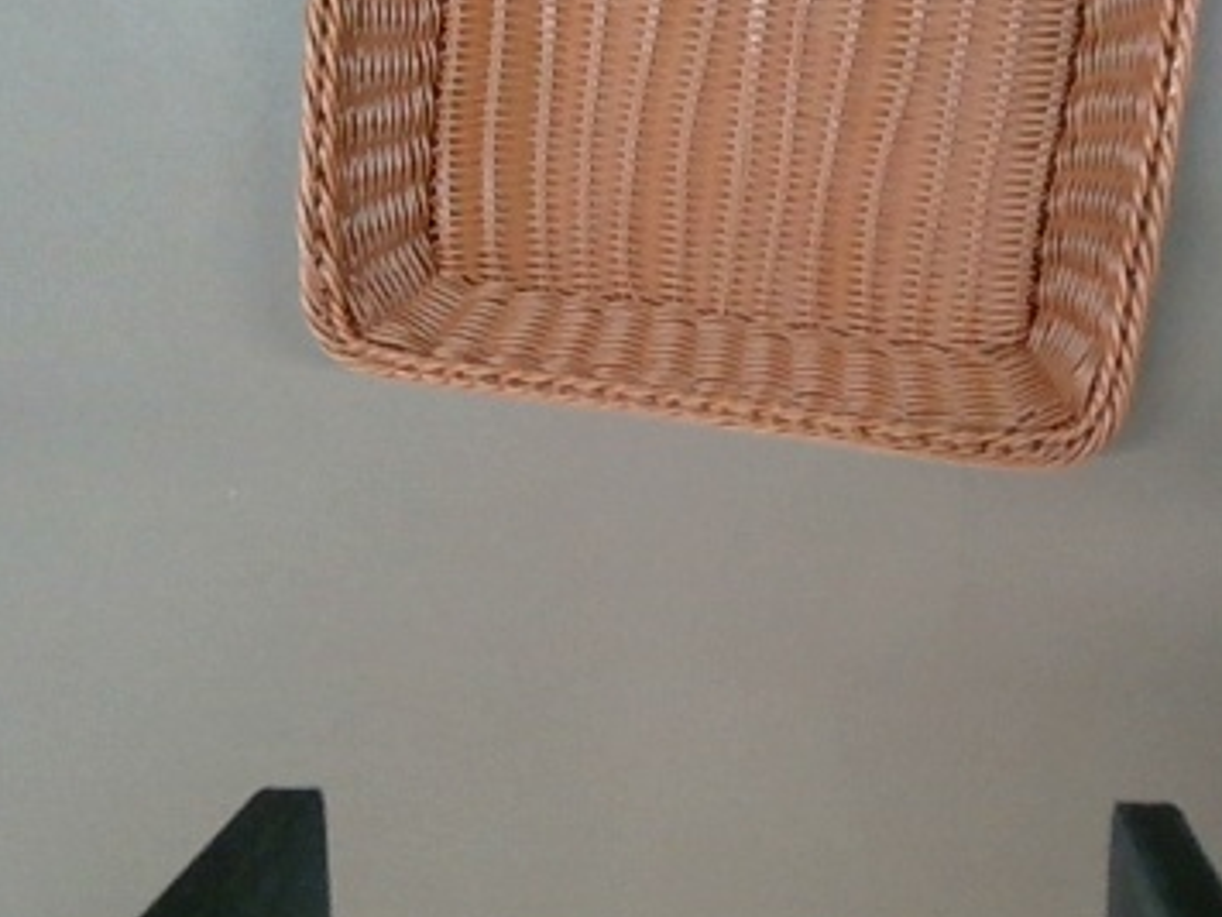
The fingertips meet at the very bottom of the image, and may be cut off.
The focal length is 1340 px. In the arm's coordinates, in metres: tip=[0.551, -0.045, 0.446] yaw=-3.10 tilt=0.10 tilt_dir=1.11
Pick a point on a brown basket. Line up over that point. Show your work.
Brown basket: at (729, 108)
Going straight down, the gripper lands at: (828, 340)
Offset right in the image ≈ -0.041 m
Offset up in the image ≈ 0.101 m
Image right, in the arm's axes = (cos(yaw), sin(yaw)) = (cos(-3.10), sin(-3.10)) = (-0.999, -0.042)
Image up, in the arm's axes = (-sin(yaw), cos(yaw)) = (0.042, -0.999)
Move = offset right × image right + offset up × image up = -0.041 × (-0.999, -0.042) + 0.101 × (0.042, -0.999) = (0.045, -0.099) m
New position = tip + move = (0.551, -0.045) + (0.045, -0.099) = (0.596, -0.144) m
Distance to move = √(0.045² + (-0.099)²) = 0.109 m
Lined up before the move (within 0.02 m)? 0.109 ≥ 0.02, so no
